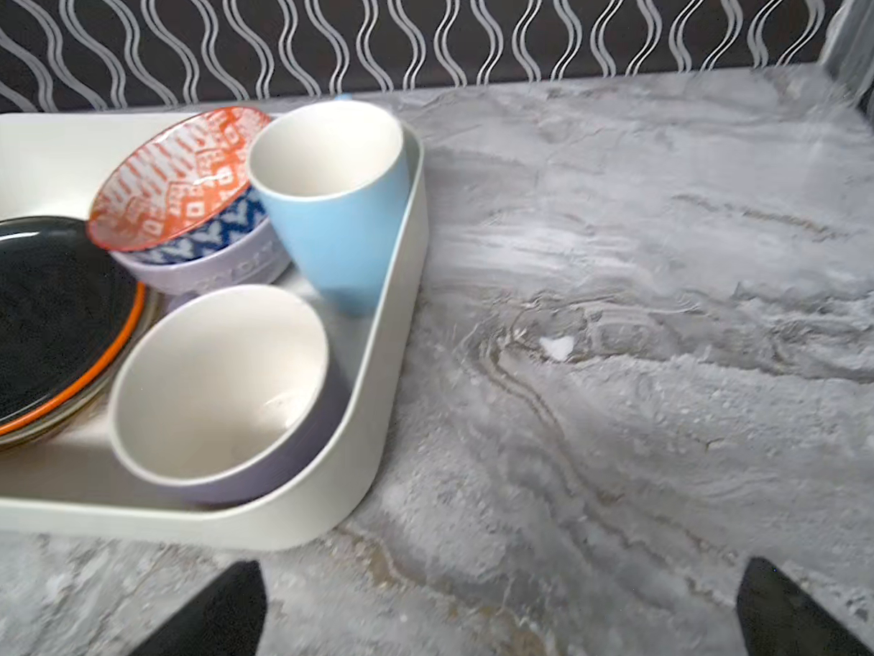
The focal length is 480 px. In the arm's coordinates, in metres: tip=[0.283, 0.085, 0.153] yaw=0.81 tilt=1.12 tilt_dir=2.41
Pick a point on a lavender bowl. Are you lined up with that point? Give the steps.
Lavender bowl: at (209, 267)
Where the gripper would land if lowered straight down: (521, 652)
Gap right in the image ≈ -0.173 m
Gap up in the image ≈ 0.175 m
Image right, in the arm's axes = (cos(yaw), sin(yaw)) = (cos(0.81), sin(0.81)) = (0.689, 0.724)
Image up, in the arm's axes = (-sin(yaw), cos(yaw)) = (-0.724, 0.689)
Move = gap right × image right + gap up × image up = -0.173 × (0.689, 0.724) + 0.175 × (-0.724, 0.689) = (-0.246, -0.005) m
Goal = tip + move = (0.283, 0.085) + (-0.246, -0.005) = (0.037, 0.080) m
Distance to move = √((-0.246)² + (-0.005)²) = 0.246 m
Lined up (within 0.02 m)? 0.246 ≥ 0.02, so no
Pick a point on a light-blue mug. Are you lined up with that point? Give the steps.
Light-blue mug: at (335, 229)
Where the gripper would land if lowered straight down: (521, 652)
Gap right in the image ≈ -0.087 m
Gap up in the image ≈ 0.167 m
Image right, in the arm's axes = (cos(yaw), sin(yaw)) = (cos(0.81), sin(0.81)) = (0.689, 0.724)
Image up, in the arm's axes = (-sin(yaw), cos(yaw)) = (-0.724, 0.689)
Move = gap right × image right + gap up × image up = -0.087 × (0.689, 0.724) + 0.167 × (-0.724, 0.689) = (-0.181, 0.052) m
Goal = tip + move = (0.283, 0.085) + (-0.181, 0.052) = (0.102, 0.137) m
Distance to move = √((-0.181)² + 0.052²) = 0.188 m
Lined up (within 0.02 m)? 0.188 ≥ 0.02, so no
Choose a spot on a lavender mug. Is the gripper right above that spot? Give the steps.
Lavender mug: at (223, 386)
Where the gripper would land if lowered straight down: (521, 652)
Gap right in the image ≈ -0.149 m
Gap up in the image ≈ 0.108 m
Image right, in the arm's axes = (cos(yaw), sin(yaw)) = (cos(0.81), sin(0.81)) = (0.689, 0.724)
Image up, in the arm's axes = (-sin(yaw), cos(yaw)) = (-0.724, 0.689)
Move = gap right × image right + gap up × image up = -0.149 × (0.689, 0.724) + 0.108 × (-0.724, 0.689) = (-0.181, -0.033) m
Goal = tip + move = (0.283, 0.085) + (-0.181, -0.033) = (0.102, 0.052) m
Distance to move = √((-0.181)² + (-0.033)²) = 0.184 m
Lined up (within 0.02 m)? 0.184 ≥ 0.02, so no
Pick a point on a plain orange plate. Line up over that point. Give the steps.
Plain orange plate: at (123, 328)
Where the gripper would land if lowered straight down: (521, 652)
Gap right in the image ≈ -0.241 m
Gap up in the image ≈ 0.160 m
Image right, in the arm's axes = (cos(yaw), sin(yaw)) = (cos(0.81), sin(0.81)) = (0.689, 0.724)
Image up, in the arm's axes = (-sin(yaw), cos(yaw)) = (-0.724, 0.689)
Move = gap right × image right + gap up × image up = -0.241 × (0.689, 0.724) + 0.160 × (-0.724, 0.689) = (-0.282, -0.064) m
Goal = tip + move = (0.283, 0.085) + (-0.282, -0.064) = (0.001, 0.021) m
Distance to move = √((-0.282)² + (-0.064)²) = 0.289 m
Lined up before moving (within 0.02 m)? 0.289 ≥ 0.02, so no
